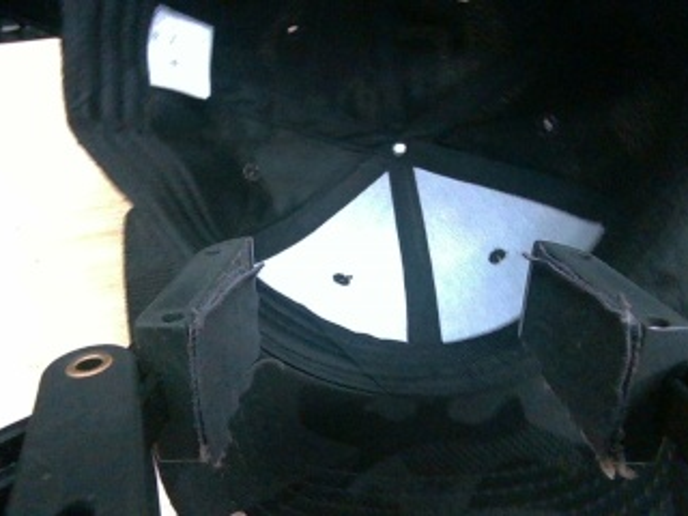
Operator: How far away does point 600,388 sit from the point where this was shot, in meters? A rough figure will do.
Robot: 0.08 meters
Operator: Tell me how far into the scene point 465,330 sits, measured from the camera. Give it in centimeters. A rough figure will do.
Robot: 22 centimeters
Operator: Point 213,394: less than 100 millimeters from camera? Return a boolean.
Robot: True
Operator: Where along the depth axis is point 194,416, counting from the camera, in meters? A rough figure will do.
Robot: 0.07 meters
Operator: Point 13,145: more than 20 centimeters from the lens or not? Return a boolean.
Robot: True
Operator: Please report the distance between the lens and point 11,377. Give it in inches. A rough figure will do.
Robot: 7 inches
